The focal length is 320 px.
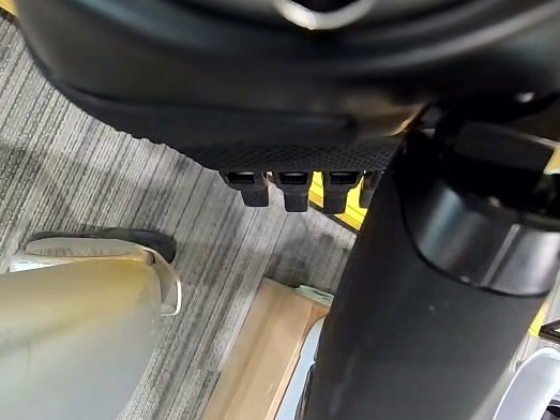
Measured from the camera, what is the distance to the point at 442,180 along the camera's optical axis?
6.4cm

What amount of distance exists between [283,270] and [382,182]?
584 millimetres

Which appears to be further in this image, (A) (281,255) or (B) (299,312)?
(A) (281,255)

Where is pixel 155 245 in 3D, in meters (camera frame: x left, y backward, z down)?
(0.195, -0.542, 0.058)

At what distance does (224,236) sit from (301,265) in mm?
175

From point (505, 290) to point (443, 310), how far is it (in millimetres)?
14

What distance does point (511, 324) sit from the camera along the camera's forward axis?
2.72 inches

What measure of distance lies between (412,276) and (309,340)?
1.448 feet

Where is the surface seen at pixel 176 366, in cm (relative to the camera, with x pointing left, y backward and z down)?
(17.8, -57.0, 27.2)

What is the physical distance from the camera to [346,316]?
91mm

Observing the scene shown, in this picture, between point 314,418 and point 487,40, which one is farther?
point 314,418

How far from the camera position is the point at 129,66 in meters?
0.053

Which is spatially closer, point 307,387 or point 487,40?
point 487,40

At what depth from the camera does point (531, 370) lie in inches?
9.08

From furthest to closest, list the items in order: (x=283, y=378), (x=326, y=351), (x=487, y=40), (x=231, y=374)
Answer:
1. (x=231, y=374)
2. (x=283, y=378)
3. (x=326, y=351)
4. (x=487, y=40)

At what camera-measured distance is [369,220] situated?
0.082 m

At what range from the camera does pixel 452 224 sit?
0.063 m

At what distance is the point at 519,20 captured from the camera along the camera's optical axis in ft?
0.128

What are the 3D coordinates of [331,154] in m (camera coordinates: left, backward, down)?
(-0.016, -0.098, -0.017)

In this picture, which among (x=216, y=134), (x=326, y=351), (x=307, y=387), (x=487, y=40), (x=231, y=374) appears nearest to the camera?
(x=487, y=40)

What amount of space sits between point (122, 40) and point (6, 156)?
21.91 inches

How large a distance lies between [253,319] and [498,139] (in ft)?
1.912

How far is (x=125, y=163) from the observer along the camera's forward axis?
530 millimetres
